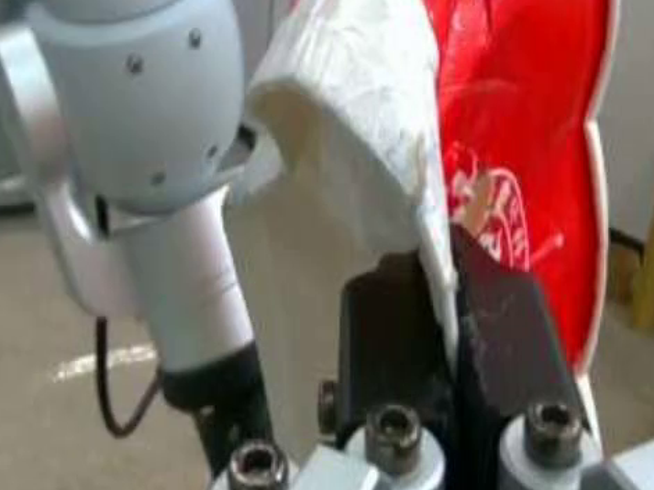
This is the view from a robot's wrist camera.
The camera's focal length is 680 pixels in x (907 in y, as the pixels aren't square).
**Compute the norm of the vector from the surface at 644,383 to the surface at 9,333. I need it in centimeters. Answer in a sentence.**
The 3D distance between the surface at 644,383 and the surface at 9,333 comes to 134.2 centimetres.

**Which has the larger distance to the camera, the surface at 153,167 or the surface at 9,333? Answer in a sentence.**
In this photo, of the surface at 153,167 and the surface at 9,333, the more distant one is the surface at 9,333.

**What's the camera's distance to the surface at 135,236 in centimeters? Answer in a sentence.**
From the look of it, the surface at 135,236 is 31.3 centimetres from the camera.

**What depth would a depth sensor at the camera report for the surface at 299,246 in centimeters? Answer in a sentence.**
Relative to the camera, the surface at 299,246 sits at a depth of 13.2 centimetres.

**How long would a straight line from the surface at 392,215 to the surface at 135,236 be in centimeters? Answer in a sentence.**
The vector from the surface at 392,215 to the surface at 135,236 has a length of 22.6 centimetres.

